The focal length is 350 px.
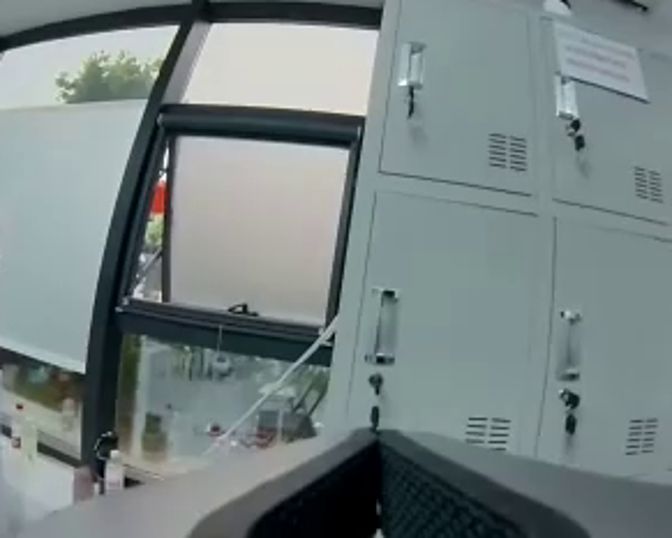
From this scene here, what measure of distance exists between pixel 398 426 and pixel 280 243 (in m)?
1.040

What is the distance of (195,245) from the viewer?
1.466 meters

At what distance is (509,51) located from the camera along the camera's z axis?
54.2 centimetres

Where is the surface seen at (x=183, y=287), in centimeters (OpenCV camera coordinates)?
(-66.6, 8.3, 148.1)

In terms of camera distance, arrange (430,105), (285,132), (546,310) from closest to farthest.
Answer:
(546,310) → (430,105) → (285,132)

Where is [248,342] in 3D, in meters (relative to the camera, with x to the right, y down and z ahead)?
(-0.310, 0.261, 1.214)

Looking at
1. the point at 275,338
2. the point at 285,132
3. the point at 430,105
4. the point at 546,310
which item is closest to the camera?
the point at 546,310

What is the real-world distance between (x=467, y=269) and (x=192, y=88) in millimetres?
1596

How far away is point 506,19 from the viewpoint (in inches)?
21.77

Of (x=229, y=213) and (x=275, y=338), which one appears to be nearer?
(x=275, y=338)

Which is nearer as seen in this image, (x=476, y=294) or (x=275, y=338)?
(x=476, y=294)

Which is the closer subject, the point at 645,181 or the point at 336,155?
the point at 645,181

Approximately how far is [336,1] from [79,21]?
157.2cm

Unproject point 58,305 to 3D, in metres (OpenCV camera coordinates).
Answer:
(-1.256, 0.173, 1.382)

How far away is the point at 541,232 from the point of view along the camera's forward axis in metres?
0.494

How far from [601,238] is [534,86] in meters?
0.303

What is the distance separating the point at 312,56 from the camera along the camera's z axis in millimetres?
1471

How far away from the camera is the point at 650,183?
0.489 metres

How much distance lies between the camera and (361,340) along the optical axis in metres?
0.493

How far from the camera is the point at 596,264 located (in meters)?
0.479

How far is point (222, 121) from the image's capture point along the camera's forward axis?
4.358 feet

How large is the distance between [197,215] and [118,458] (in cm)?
100.4

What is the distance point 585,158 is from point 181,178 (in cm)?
148.8
